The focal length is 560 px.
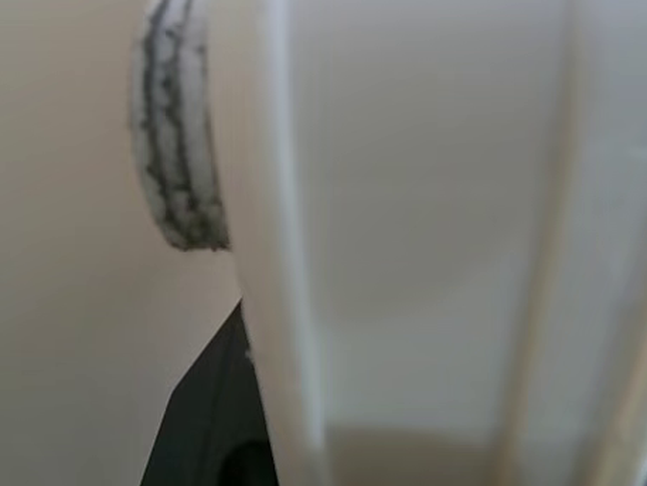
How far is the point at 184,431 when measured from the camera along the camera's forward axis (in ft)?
0.211

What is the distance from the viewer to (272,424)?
0.189 feet

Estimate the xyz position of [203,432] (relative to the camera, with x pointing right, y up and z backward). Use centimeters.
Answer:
(-1.3, -2.1, -6.4)

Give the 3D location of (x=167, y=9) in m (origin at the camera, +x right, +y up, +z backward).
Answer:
(-0.016, 0.024, -0.057)

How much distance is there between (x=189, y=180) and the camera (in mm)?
59

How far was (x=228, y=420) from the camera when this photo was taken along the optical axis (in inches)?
2.53

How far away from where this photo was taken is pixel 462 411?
0.057 meters

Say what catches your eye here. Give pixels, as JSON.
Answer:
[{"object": "box", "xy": [489, 172]}]

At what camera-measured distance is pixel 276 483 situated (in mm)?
63

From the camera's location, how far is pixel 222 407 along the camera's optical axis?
0.215ft

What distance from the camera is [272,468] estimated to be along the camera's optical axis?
0.063 metres
